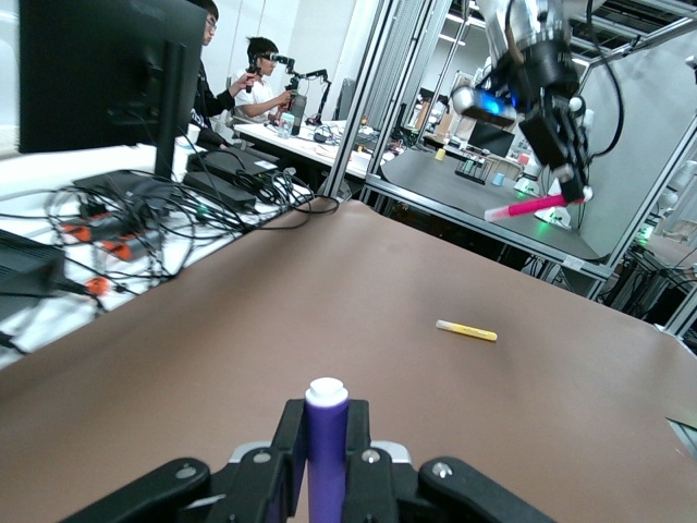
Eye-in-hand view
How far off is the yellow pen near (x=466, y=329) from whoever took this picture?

82 centimeters

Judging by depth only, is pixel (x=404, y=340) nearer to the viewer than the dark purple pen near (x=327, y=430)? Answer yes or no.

No

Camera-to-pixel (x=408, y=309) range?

83 centimeters

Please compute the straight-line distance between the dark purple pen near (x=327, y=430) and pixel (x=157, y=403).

38 centimeters

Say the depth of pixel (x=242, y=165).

128 centimeters

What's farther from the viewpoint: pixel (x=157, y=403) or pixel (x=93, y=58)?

Pixel (x=93, y=58)

